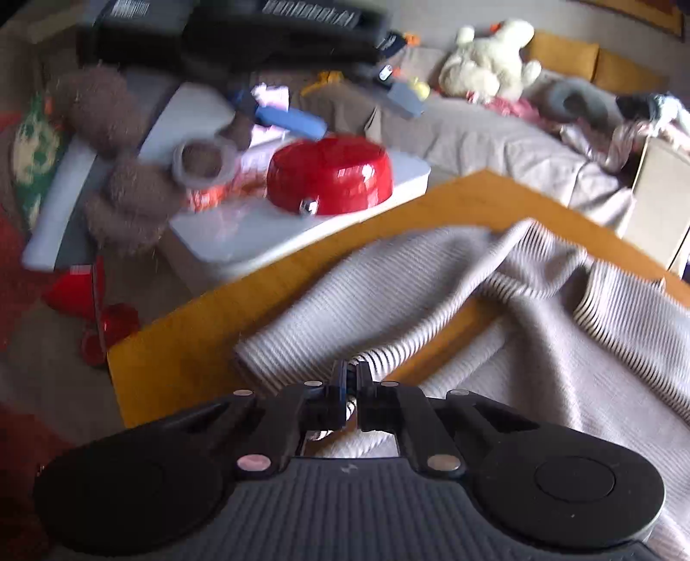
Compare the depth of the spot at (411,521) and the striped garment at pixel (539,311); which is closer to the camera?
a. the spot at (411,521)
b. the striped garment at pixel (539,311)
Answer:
a
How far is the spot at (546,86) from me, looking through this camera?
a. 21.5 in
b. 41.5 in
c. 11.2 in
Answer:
b
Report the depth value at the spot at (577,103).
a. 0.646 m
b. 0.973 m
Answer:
b
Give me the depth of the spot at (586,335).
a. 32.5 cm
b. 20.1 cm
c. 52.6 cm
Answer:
b
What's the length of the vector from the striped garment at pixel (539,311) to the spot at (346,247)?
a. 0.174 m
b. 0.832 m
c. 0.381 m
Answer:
a
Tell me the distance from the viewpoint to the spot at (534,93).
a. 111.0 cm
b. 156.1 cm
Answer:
a
